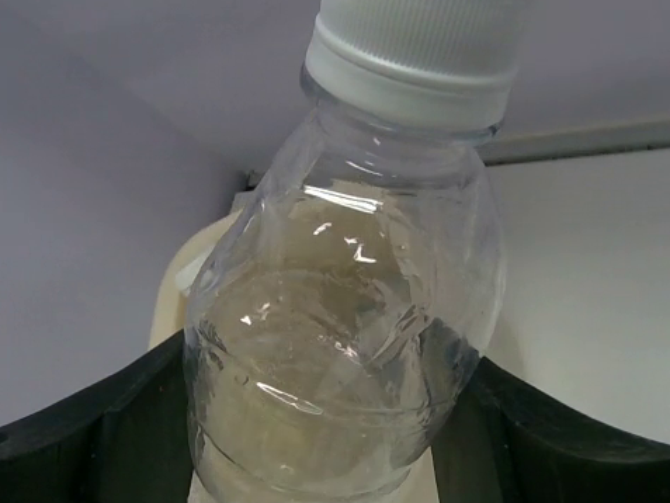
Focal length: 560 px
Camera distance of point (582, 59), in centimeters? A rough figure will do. Depth: 48 cm.
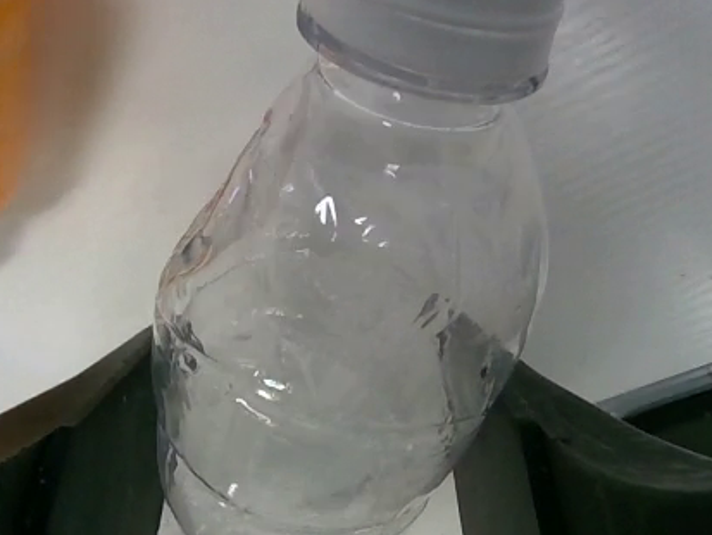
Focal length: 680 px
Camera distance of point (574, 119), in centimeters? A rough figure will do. Depth: 17 cm.
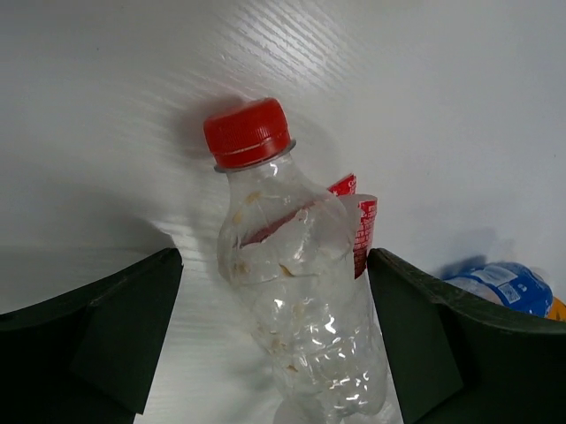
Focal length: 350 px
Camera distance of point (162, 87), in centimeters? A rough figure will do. Depth: 12 cm.
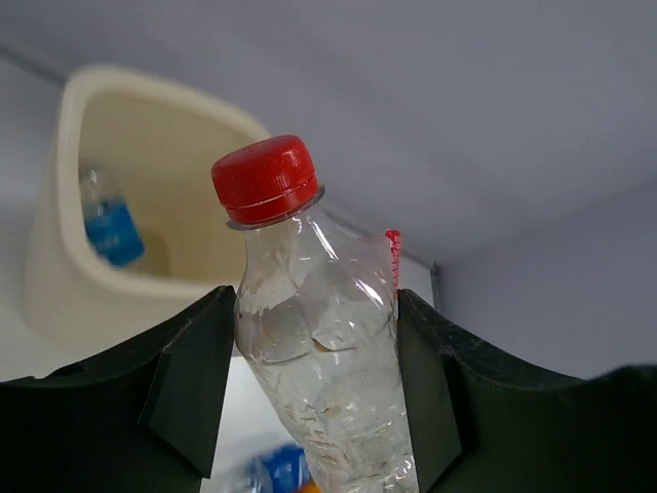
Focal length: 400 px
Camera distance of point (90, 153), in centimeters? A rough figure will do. Depth: 40 cm.
